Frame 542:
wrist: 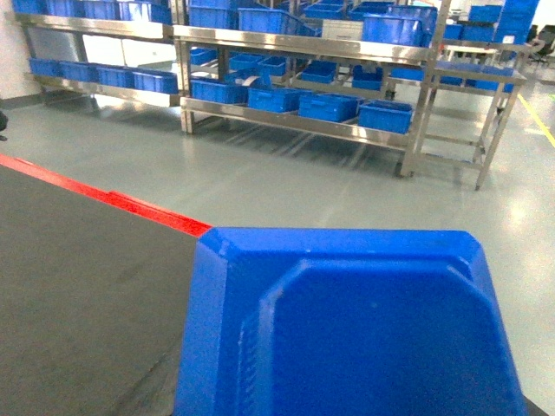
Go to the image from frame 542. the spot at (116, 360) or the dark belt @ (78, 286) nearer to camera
The spot at (116, 360)
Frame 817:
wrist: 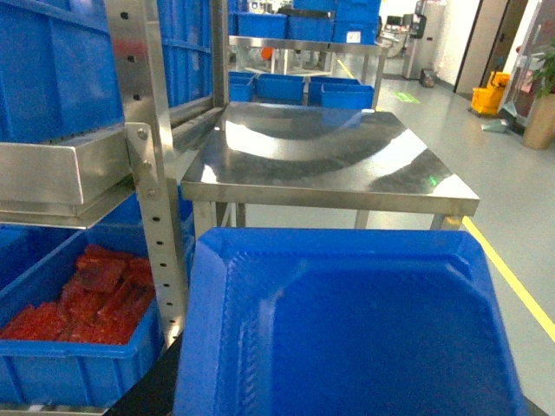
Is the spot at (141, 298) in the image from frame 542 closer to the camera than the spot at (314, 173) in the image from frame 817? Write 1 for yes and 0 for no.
1
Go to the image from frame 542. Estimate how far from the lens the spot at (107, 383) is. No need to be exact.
29 cm
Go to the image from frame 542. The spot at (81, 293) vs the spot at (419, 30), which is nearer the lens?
The spot at (81, 293)
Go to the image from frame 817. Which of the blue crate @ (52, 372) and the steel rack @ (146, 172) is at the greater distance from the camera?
The blue crate
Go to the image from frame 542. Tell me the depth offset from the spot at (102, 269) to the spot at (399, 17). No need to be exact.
173 cm
